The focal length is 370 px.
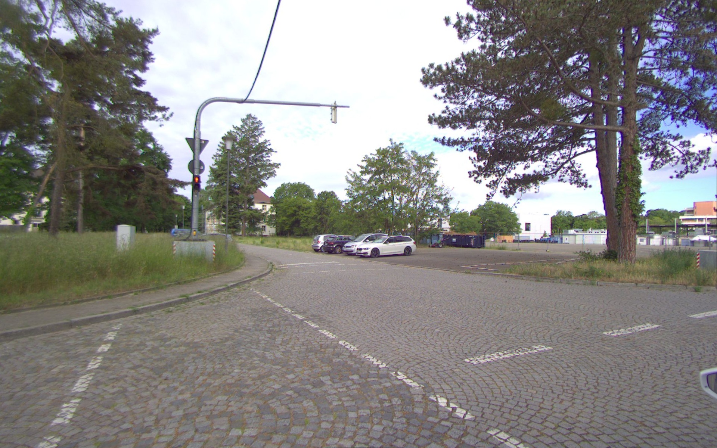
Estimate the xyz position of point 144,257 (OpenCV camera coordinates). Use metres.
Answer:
(-5.88, 0.79, 9.98)

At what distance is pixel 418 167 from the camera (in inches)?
1477

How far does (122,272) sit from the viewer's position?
30.5 ft

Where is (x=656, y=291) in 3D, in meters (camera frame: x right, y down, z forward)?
(7.89, 1.67, 9.82)

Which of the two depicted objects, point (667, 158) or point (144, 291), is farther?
point (667, 158)

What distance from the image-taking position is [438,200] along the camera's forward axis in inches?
1486

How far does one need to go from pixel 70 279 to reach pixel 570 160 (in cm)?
2461

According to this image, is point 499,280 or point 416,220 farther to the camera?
point 416,220

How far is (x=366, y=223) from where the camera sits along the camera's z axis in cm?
3587

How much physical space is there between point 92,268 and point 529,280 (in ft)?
40.7

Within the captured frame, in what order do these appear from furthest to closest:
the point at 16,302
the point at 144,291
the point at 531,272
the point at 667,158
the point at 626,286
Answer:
the point at 667,158
the point at 531,272
the point at 626,286
the point at 144,291
the point at 16,302

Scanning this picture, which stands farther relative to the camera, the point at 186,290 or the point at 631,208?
the point at 631,208

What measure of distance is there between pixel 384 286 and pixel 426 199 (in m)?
28.5

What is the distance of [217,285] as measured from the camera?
10227 millimetres

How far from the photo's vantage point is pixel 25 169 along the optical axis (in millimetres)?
59605

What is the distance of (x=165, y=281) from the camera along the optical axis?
9999 mm

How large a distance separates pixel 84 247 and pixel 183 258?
3248 mm

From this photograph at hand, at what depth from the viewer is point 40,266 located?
7.62 meters

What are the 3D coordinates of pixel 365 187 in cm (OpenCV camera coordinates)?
(39, -354, 3469)

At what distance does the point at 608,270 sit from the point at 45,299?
1600 cm

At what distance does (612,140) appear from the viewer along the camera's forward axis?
720 inches

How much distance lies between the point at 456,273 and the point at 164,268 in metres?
9.61

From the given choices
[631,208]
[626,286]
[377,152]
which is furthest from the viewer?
[377,152]
